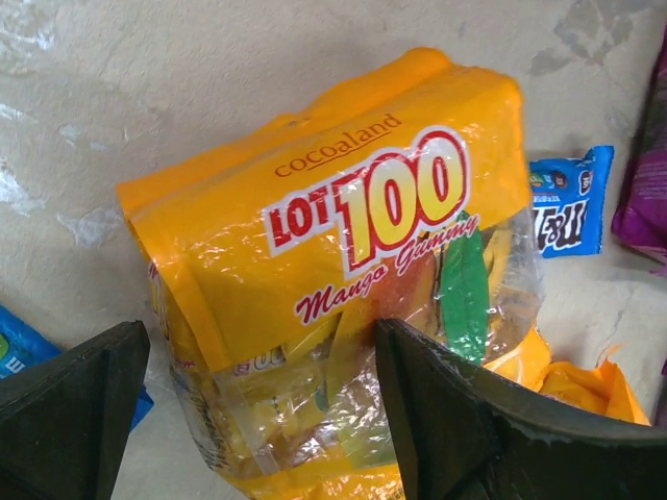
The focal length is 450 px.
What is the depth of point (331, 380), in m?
0.14
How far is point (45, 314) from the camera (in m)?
0.16
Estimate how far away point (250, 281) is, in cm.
12.0
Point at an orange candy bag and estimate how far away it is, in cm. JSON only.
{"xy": [347, 221], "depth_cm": 12.6}
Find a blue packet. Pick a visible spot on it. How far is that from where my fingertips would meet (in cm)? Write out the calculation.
Where the fingertips would meet: at (261, 330), depth ≈ 14.8 cm
Blue packet: at (568, 179), depth ≈ 23.9 cm
Forward = object depth - fingertip depth = 23.9 - 14.8 = 9.1 cm
Right of the fingertips ≈ 16.0 cm
Down from the fingertips ≈ -6.5 cm
Straight-line distance = √(forward² + right² + down²) = √(9.1² + 16.0² + (-6.5)²) = 19.5 cm
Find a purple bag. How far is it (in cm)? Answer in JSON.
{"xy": [666, 221], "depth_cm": 26.5}
